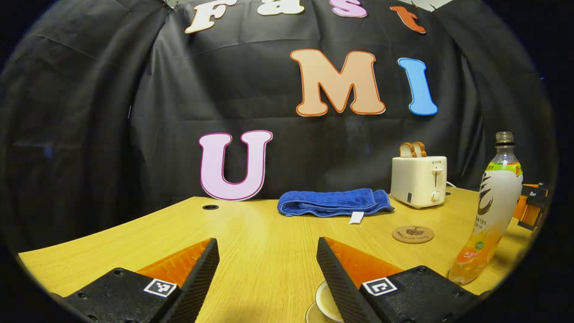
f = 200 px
The actual distance between the coaster seen at (413, 234) and the spot at pixel (232, 51) is close to 945 mm.
Comparing the coaster seen at (413, 234) with the spot at pixel (224, 205), the nearer to the camera is the coaster seen at (413, 234).
The distance from the spot at pixel (224, 205) to the spot at pixel (419, 188) is 606 mm.
The spot at pixel (299, 149) appears at a camera distance of 715 mm.
Seen from the camera, the spot at pixel (266, 109) lies at a depth of 711 mm.
Compared with the spot at pixel (419, 188), the spot at pixel (260, 123) is farther from the lens by 260 mm.
The depth at the spot at pixel (232, 51) is 696 mm.
